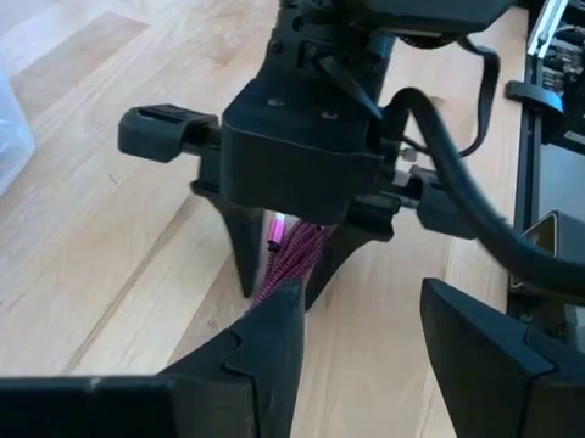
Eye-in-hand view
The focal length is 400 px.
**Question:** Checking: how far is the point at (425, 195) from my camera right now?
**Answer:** Depth: 7.4 inches.

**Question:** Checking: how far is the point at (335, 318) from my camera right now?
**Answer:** Depth: 9.6 inches.

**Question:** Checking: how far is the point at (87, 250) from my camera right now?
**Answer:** Depth: 10.1 inches.

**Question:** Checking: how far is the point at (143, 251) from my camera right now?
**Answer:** Depth: 10.2 inches.

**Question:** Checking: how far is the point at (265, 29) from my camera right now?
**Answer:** Depth: 16.4 inches.

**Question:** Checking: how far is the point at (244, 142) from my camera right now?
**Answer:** Depth: 5.6 inches.

